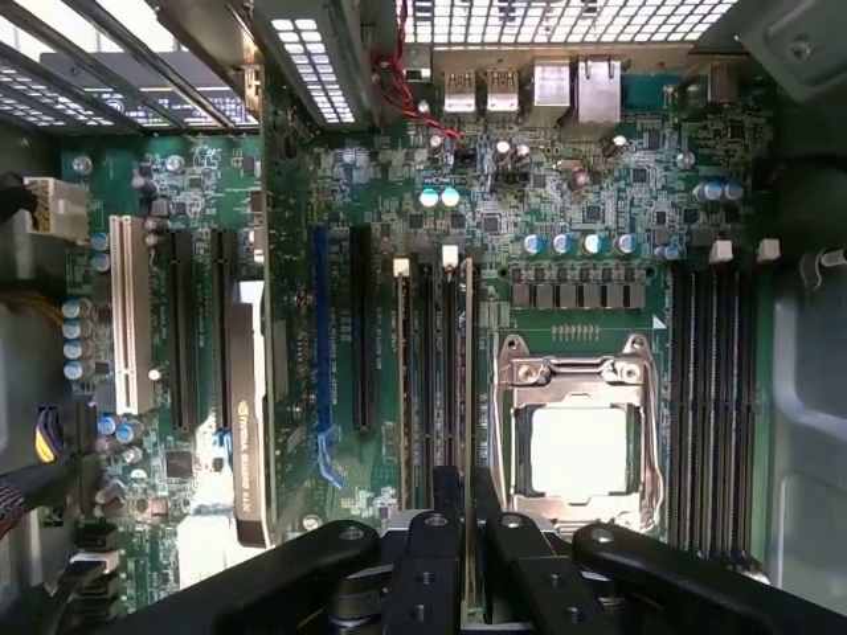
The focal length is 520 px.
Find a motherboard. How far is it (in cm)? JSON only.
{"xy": [512, 298], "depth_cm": 23.0}
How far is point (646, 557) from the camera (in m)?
0.09
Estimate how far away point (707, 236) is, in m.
0.23
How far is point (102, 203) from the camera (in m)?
0.23
